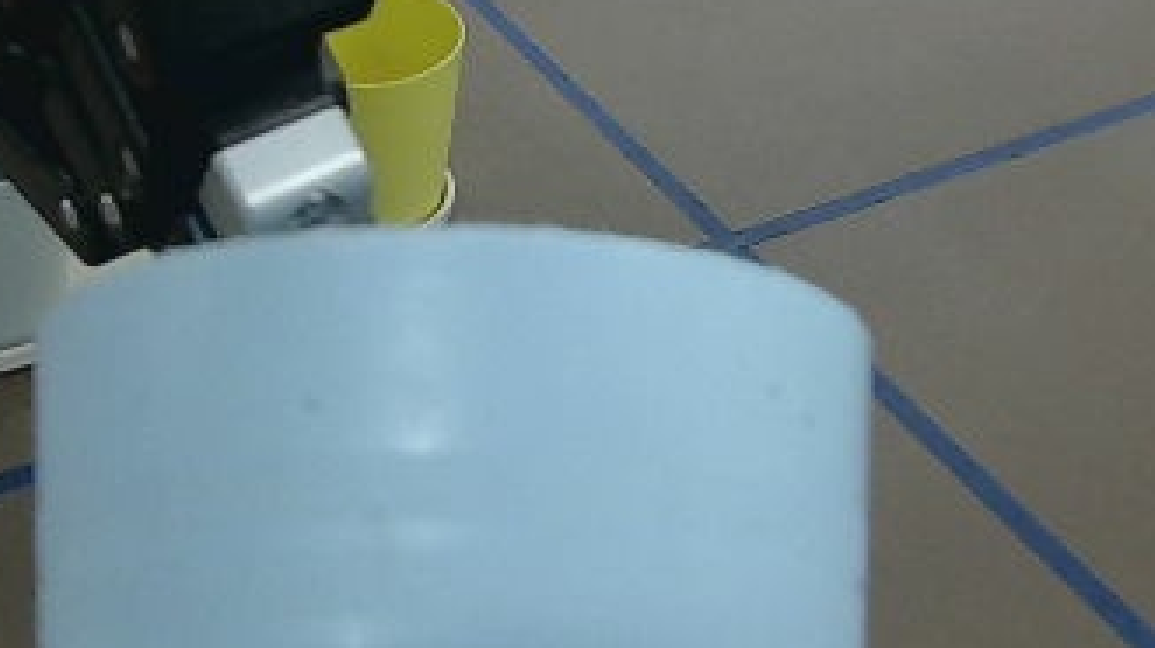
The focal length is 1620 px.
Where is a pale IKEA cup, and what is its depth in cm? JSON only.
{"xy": [453, 534], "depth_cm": 13.3}
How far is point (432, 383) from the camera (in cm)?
13.6
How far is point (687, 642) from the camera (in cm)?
13.6
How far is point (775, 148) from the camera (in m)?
0.685
